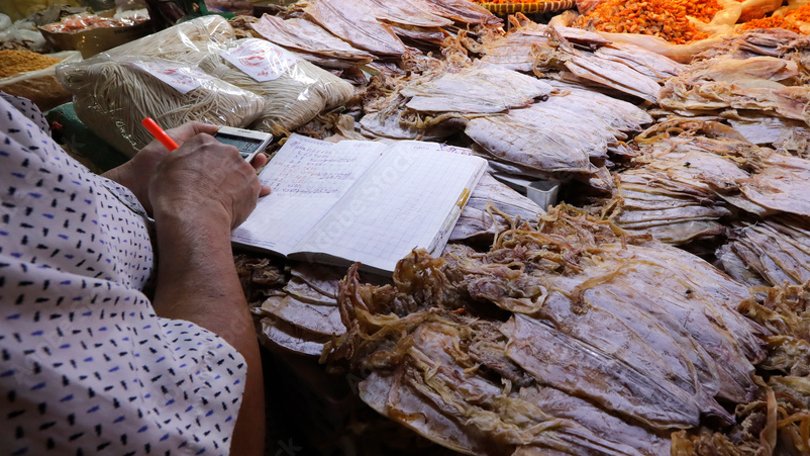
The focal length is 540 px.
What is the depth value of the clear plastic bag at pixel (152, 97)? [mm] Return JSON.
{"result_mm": 910}
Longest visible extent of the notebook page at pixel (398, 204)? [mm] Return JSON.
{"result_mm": 281}
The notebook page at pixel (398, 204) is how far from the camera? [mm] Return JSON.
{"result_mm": 771}
